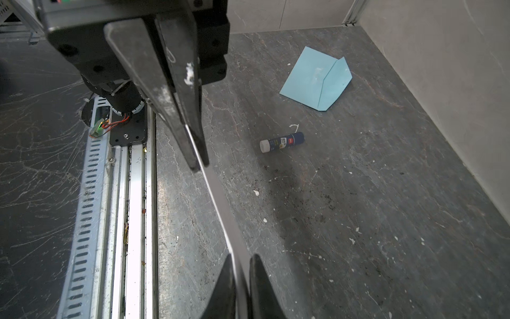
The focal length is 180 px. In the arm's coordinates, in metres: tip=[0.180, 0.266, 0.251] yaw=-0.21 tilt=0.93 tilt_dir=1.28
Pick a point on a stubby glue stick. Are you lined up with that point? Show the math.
Stubby glue stick: pixel (281, 141)
Spot straight below the gripper: (228, 256)
Error right in the picture ≈ 0.108 m
Error up in the picture ≈ 0.207 m
Picture right, in the arm's axes = (cos(yaw), sin(yaw)) = (cos(-0.21), sin(-0.21)) = (0.978, -0.208)
Picture up, in the arm's axes = (-sin(yaw), cos(yaw)) = (0.208, 0.978)
Move = error right * picture right + error up * picture up = 0.108 * (0.978, -0.208) + 0.207 * (0.208, 0.978) = (0.149, 0.180) m
Target = tip + move = (0.180, 0.266) + (0.149, 0.180) = (0.329, 0.446) m
Length of the move = sqrt(0.149^2 + 0.180^2) = 0.234 m
Lined up (within 0.02 m)? 0.234 >= 0.02, so no
